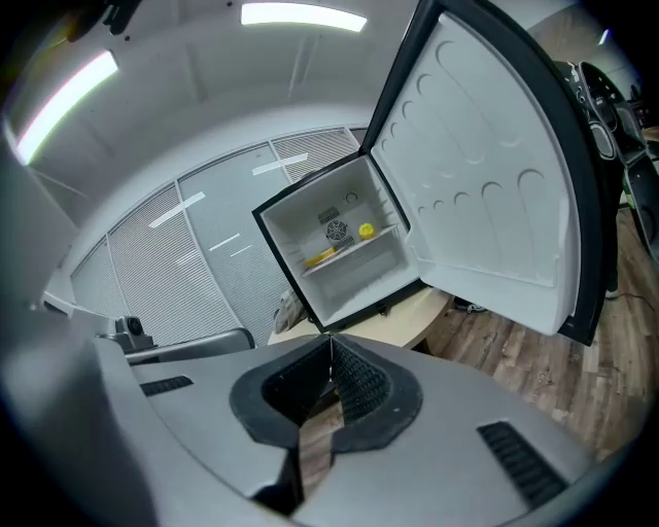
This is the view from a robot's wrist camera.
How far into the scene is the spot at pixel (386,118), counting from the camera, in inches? 9.5 inches.
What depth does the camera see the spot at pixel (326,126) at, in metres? 1.694 metres.
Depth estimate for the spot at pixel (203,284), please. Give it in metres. 1.228 metres.
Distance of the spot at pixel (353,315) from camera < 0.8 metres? Yes.
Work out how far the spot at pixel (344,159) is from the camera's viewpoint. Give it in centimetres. 41.7 centimetres.
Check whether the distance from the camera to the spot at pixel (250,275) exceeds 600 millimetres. Yes.
